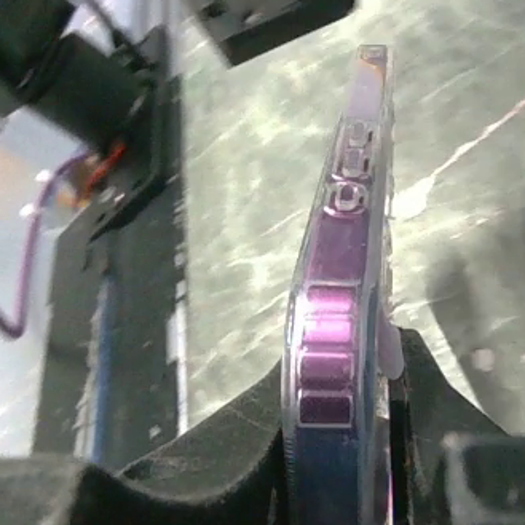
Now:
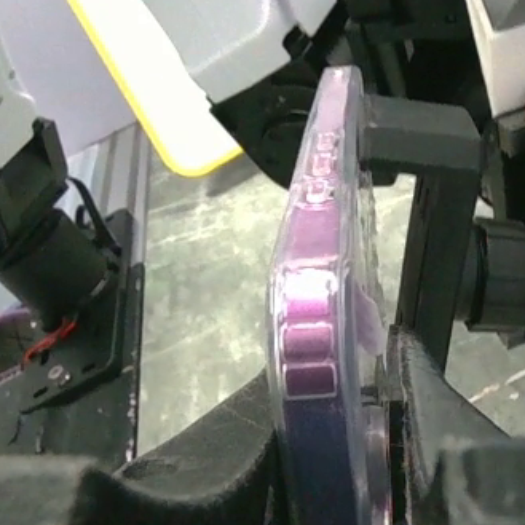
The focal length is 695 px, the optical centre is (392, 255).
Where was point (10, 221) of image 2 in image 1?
[14, 44]
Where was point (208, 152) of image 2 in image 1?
out of view
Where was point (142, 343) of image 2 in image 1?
[184, 152]
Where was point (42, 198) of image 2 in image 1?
[43, 17]
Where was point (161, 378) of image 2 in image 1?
[203, 180]
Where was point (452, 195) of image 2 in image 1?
moved
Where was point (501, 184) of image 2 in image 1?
moved
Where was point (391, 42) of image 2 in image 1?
out of view
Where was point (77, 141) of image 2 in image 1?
out of view
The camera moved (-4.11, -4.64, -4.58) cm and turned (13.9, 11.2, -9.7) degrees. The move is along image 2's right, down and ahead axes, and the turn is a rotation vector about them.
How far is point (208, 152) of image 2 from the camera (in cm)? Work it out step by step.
Same point in image 1: out of view, so can't triangulate
Depth ≈ 53.5 cm
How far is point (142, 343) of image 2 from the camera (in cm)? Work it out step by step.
Same point in image 1: (184, 152)
Lens distortion: small
With the camera's turn undone = (184, 152) rotated by (-13.9, -11.2, 9.7) degrees = (36, 272)
Disparity in x = 36 − 142 = -106 px
Pixels from centre = 36 − 392 = -356 px
Depth = (focal length × move right − pixels from centre × move ahead) / disparity = (695 × (-4.11) − (-356) × (-4.58)) / (-106) = (-2856.45 − 1630.48) / (-106) = -4486.93 / (-106) = 42.3 cm
